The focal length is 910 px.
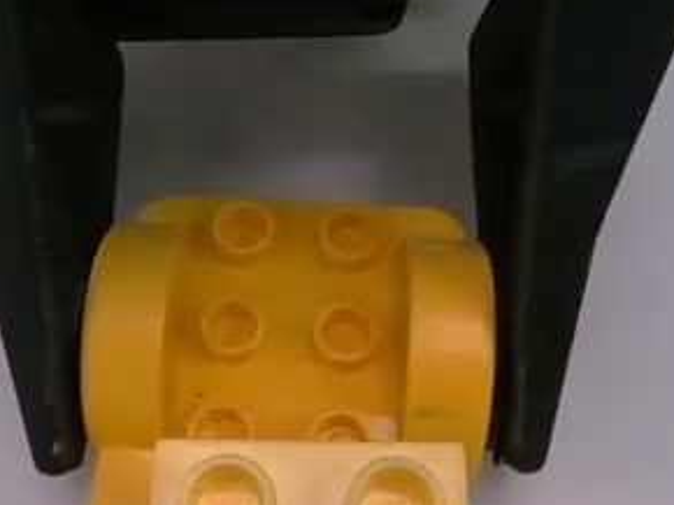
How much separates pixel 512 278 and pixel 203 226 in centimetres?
4.5

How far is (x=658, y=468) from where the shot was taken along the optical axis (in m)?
0.146

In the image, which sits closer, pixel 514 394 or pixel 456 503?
pixel 456 503

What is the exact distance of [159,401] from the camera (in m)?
0.118

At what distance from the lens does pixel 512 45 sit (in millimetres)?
134

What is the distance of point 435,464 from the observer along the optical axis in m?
0.094

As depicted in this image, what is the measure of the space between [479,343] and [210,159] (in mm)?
73

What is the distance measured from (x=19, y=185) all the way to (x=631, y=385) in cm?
10.2

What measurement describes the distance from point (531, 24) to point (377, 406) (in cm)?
5.2

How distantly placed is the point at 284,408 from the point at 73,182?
0.141ft

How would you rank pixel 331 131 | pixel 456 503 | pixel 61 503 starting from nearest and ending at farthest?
pixel 456 503 < pixel 61 503 < pixel 331 131

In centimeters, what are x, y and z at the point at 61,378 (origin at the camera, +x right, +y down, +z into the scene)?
(-3.8, 1.7, 12.2)

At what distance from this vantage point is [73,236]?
0.125m

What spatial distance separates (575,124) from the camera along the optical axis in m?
0.112

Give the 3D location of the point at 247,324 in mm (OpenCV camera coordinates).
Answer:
(-13, 10, 129)

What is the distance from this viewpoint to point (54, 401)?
12.1 cm

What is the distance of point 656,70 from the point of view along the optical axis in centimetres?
11.1

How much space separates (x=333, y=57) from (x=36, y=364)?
93mm

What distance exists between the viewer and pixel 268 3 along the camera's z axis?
14.6cm

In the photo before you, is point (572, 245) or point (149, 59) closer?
point (572, 245)

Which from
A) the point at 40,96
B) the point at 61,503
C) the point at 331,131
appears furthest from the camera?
the point at 331,131

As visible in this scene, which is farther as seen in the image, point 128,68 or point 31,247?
point 128,68

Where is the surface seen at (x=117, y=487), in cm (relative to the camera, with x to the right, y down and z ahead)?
(-3.0, 3.2, 11.8)
